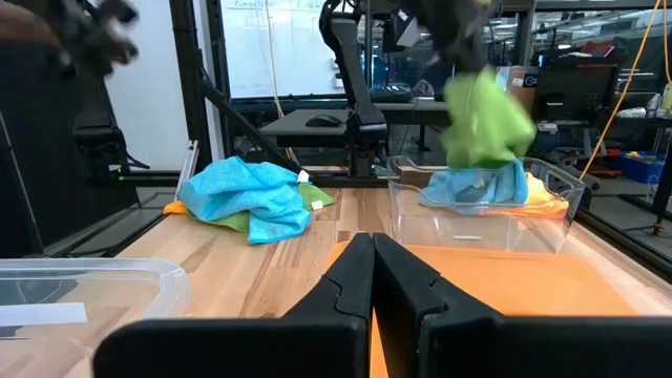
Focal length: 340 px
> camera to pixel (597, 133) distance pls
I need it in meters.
about 2.32 m
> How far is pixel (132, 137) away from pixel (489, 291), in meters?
about 3.34 m
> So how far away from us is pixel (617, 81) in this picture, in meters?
about 2.14 m
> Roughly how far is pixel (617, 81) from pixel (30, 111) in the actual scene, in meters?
about 3.62 m
